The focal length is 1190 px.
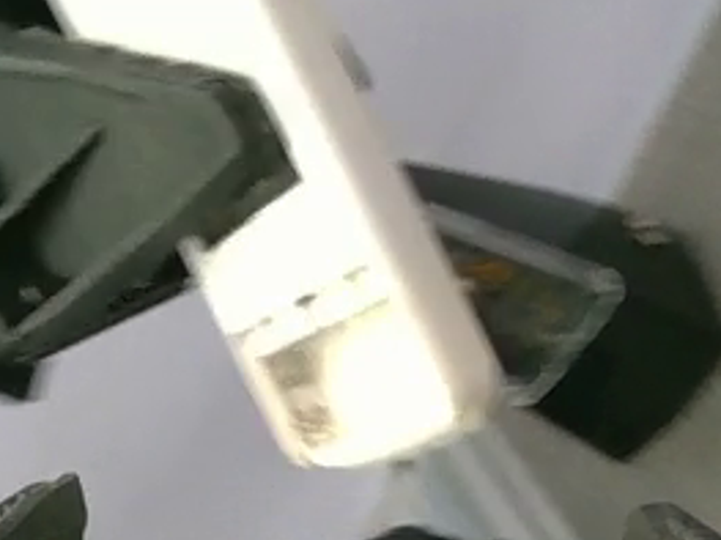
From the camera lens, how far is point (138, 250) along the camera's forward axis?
22.1 centimetres

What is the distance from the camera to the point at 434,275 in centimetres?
20.9

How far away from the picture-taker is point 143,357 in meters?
0.751

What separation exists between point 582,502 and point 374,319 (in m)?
0.423

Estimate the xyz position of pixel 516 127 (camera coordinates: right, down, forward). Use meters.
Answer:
(0.098, -0.087, 0.753)

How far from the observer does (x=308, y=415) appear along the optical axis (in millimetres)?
232

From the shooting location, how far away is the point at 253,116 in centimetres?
20.4

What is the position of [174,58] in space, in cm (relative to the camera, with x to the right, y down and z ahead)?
(-3.4, -3.8, 22.0)

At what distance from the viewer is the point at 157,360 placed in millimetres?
755

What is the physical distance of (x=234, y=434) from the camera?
0.786 meters

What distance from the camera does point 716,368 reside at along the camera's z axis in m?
0.548

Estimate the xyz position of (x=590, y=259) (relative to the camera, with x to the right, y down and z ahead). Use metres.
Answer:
(0.105, -0.004, 0.543)

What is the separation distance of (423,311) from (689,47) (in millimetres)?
523

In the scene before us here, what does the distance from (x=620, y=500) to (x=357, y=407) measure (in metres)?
0.386

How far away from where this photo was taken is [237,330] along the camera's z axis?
0.232m
